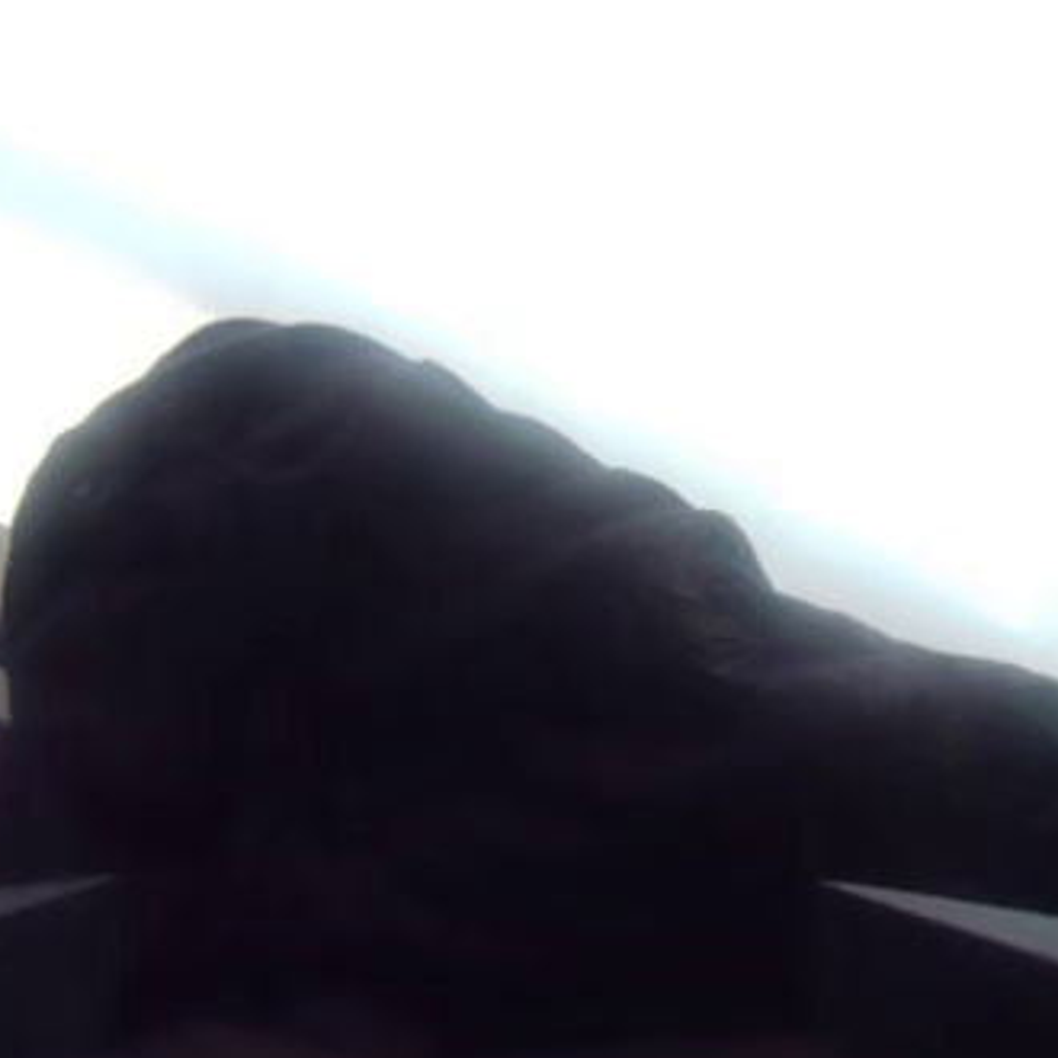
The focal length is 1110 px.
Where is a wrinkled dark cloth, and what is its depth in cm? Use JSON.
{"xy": [437, 703], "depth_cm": 24.6}
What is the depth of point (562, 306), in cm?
66.6
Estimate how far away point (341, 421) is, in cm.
27.4
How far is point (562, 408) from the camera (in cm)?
68.7
